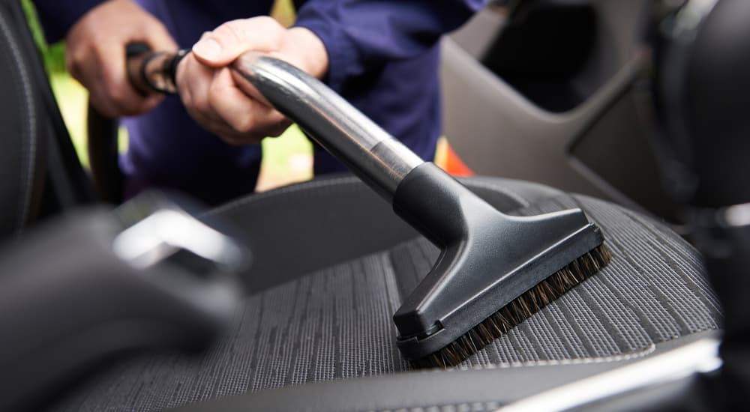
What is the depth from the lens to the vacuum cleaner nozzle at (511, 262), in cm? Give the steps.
Edges: (405, 222), (594, 223)
True size across the line of sight ~ 12.2 cm
Apparent size = sqrt((594 - 405)**2 + (223 - 222)**2) = 189 px
Focal length ~ 620 px
Depth = focal length * true size / apparent size = 620 * 12.2 / 189 = 40.0 cm
